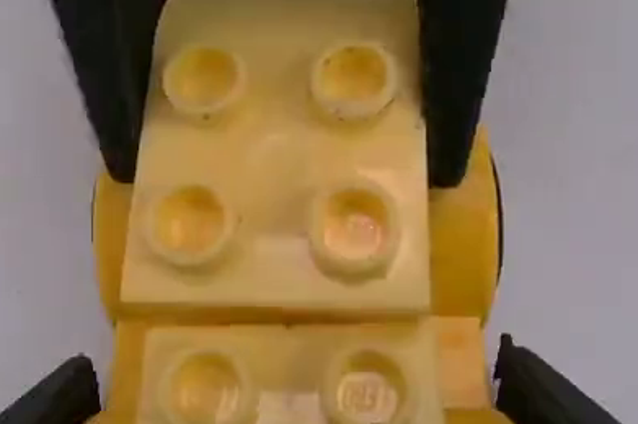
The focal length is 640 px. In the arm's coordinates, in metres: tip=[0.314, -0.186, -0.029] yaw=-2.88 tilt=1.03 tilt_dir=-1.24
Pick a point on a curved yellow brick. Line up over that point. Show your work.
Curved yellow brick: pixel (274, 152)
Going straight down, the gripper lands at: (299, 387)
Gap right in the picture: about 0.002 m
Gap up in the picture: about 0.017 m
Picture right, in the arm's axes = (cos(yaw), sin(yaw)) = (cos(-2.88), sin(-2.88)) = (-0.966, -0.259)
Picture up, in the arm's axes = (-sin(yaw), cos(yaw)) = (0.259, -0.966)
Move = gap right * picture right + gap up * picture up = 0.002 * (-0.966, -0.259) + 0.017 * (0.259, -0.966) = (0.002, -0.017) m
Goal = tip + move = (0.314, -0.186) + (0.002, -0.017) = (0.316, -0.203) m
Length of the move = sqrt(0.002^2 + (-0.017)^2) = 0.017 m
Lined up already (within 0.02 m)? 0.017 < 0.02, so yes
